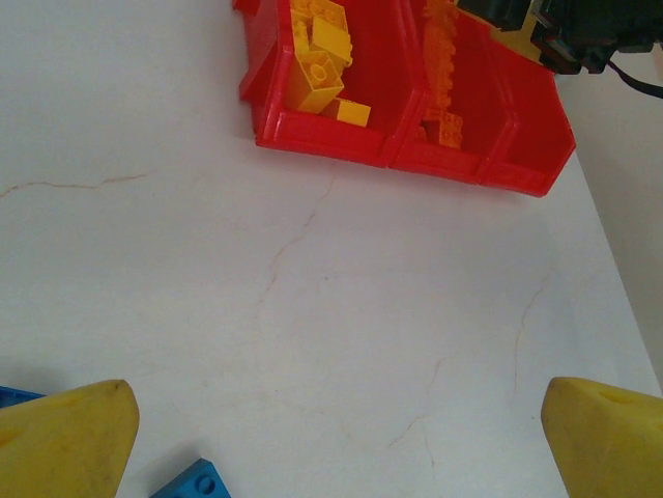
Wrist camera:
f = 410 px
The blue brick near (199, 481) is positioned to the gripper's left.
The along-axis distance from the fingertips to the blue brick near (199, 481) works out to 6.5 centimetres.
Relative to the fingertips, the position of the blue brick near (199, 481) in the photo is lower.
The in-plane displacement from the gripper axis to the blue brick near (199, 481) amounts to 7.0 centimetres left and 12.5 centimetres down.
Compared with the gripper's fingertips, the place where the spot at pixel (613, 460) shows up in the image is lower.
